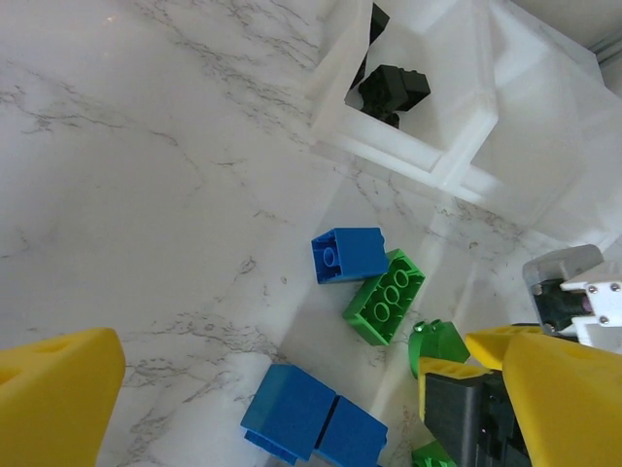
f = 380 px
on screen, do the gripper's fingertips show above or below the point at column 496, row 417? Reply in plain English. In the photo, the gripper's fingertips are above the point at column 496, row 417.
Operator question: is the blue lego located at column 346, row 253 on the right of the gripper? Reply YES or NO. YES
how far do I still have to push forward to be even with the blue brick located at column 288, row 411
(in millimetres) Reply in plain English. 58 millimetres forward.
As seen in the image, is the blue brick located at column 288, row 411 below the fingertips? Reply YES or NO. YES.
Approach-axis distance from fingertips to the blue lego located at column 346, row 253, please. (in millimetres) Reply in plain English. Roughly 138 millimetres.
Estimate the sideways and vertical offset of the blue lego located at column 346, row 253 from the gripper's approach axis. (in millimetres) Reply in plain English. It's 20 millimetres right and 60 millimetres down in the gripper's frame.
